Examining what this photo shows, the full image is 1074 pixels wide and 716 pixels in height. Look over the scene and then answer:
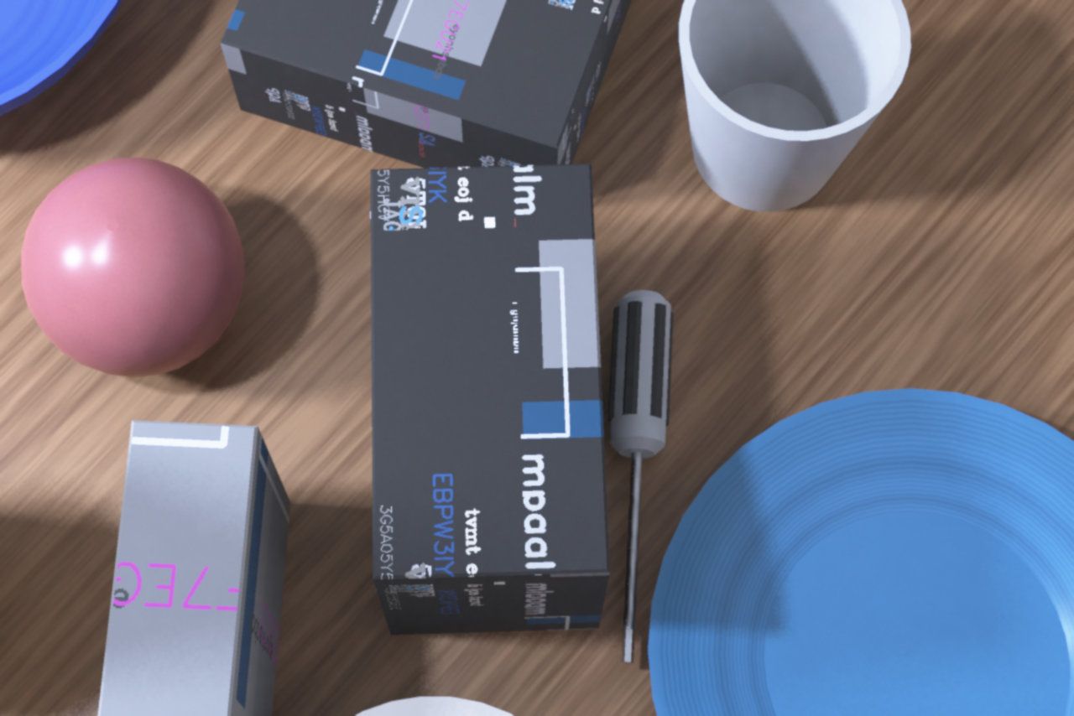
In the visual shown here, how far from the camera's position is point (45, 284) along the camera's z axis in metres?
0.586

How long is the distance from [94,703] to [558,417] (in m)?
0.172

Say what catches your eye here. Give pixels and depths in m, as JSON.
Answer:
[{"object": "cup", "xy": [785, 90], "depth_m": 0.665}, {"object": "ball", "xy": [132, 267], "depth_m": 0.579}]

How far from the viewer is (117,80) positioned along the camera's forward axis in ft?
2.194

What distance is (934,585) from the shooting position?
612mm

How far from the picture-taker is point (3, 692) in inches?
23.77

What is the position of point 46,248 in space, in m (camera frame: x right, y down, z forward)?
(-0.143, -0.032, 0.586)

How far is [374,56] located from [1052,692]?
281 mm

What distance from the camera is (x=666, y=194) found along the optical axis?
65.7 centimetres

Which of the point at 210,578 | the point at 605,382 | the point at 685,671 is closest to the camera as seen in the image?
the point at 210,578

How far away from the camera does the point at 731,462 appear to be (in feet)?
2.002

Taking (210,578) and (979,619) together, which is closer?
(210,578)

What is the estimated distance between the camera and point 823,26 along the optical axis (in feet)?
2.068

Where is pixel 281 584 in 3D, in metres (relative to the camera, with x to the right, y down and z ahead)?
(-0.077, 0.069, 0.609)

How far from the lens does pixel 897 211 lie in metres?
0.656

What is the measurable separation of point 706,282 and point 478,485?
0.457ft

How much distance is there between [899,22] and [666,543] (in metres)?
0.172

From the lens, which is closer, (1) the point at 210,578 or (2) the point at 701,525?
(1) the point at 210,578
